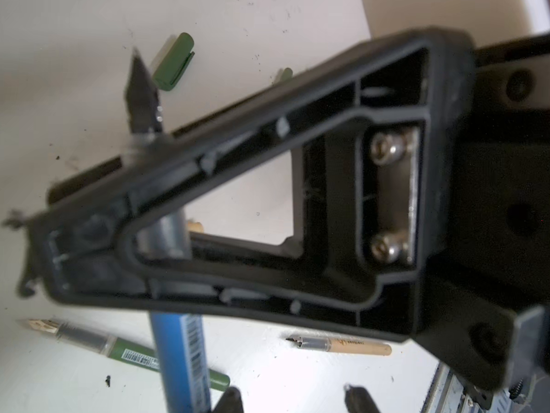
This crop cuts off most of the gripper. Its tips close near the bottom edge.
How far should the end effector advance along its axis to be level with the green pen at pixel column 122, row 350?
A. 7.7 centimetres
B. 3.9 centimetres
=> A
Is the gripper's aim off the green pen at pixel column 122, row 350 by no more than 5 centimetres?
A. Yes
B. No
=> B
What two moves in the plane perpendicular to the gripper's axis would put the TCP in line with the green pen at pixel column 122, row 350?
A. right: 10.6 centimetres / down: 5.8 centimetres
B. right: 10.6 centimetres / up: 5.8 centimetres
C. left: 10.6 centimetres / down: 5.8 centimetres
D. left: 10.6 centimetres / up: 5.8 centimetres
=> C
